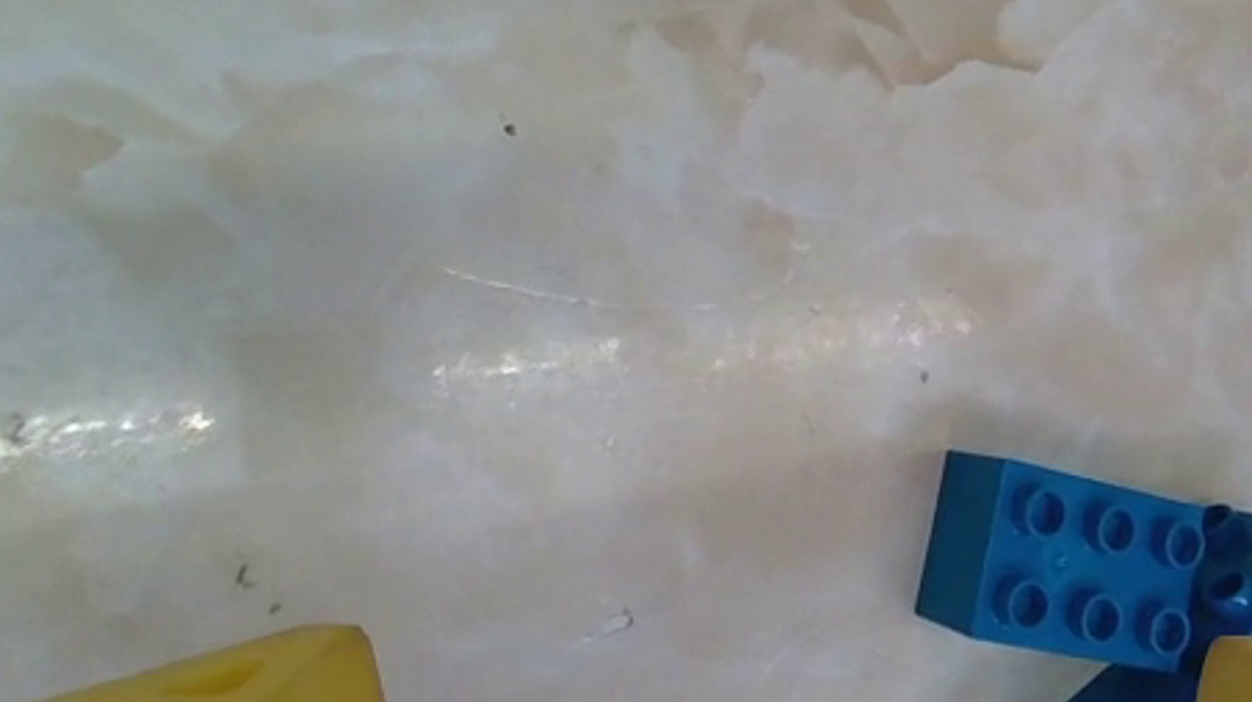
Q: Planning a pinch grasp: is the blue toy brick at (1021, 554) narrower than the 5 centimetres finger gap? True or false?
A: True.
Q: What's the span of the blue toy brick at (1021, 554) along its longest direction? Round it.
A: 5 centimetres.
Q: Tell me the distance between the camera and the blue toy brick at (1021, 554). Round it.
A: 19 centimetres.
